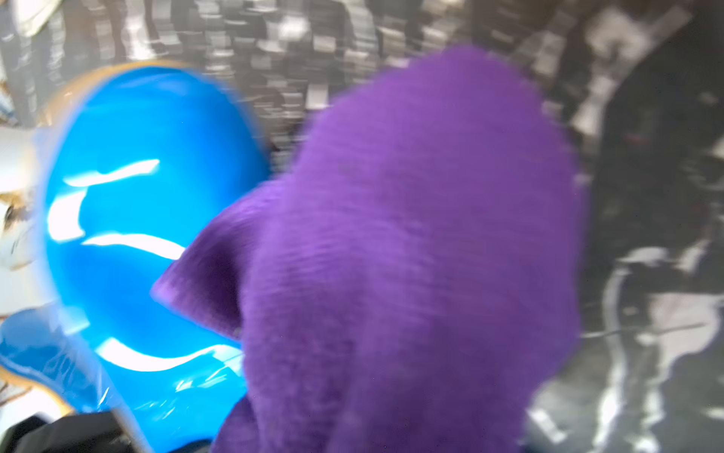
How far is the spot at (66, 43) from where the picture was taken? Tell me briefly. Estimated at 10.0 inches.
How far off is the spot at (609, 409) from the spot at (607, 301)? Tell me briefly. Looks like 1.5 inches.
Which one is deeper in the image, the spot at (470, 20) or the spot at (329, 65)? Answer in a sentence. It's the spot at (329, 65).
